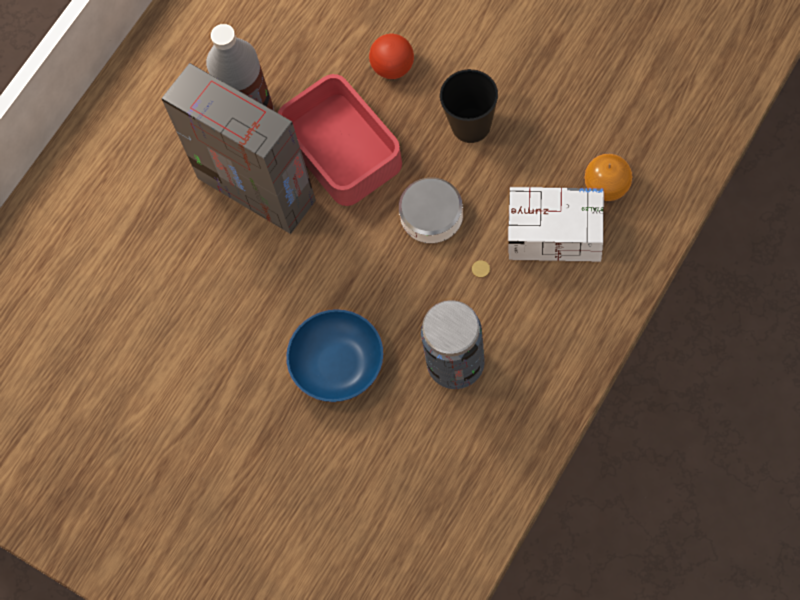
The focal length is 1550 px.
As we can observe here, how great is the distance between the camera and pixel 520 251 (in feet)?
6.69

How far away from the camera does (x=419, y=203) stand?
81.54 inches

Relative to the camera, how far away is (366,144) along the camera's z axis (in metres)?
2.15

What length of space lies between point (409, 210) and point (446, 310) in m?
0.22

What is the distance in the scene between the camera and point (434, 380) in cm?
200.7

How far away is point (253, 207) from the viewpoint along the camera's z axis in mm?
2105

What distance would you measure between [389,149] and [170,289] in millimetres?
356

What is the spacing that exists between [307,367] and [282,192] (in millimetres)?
230

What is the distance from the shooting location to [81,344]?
2073 mm

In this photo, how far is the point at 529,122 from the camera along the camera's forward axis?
7.028 feet

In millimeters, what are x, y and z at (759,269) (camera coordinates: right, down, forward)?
(637, -54, 2751)

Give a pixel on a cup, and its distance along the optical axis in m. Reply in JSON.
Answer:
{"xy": [469, 104], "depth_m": 2.145}

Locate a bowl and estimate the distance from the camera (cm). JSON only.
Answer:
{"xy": [334, 355], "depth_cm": 203.4}

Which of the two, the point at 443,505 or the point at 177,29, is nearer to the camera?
the point at 443,505

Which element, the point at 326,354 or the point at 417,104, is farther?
the point at 417,104

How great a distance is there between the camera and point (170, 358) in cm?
205.5

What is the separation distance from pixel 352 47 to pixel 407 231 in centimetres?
30.6

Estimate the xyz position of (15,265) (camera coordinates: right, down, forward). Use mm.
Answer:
(-526, -47, 2124)

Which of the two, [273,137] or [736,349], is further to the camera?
[736,349]
